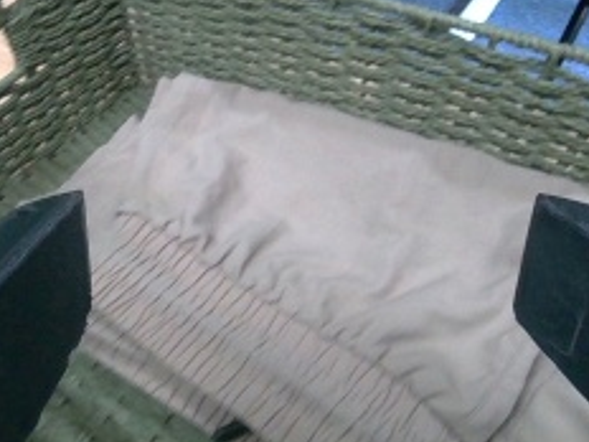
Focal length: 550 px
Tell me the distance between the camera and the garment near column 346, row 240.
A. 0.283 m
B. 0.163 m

A

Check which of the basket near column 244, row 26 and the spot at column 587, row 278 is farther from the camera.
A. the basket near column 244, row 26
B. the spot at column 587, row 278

A

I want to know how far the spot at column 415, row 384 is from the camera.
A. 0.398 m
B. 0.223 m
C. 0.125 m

B

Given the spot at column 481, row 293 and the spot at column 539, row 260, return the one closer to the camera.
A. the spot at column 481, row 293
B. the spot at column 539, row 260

B

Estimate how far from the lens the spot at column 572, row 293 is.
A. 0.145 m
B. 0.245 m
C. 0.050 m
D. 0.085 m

D

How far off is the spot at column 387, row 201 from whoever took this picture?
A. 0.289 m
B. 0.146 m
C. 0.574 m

A

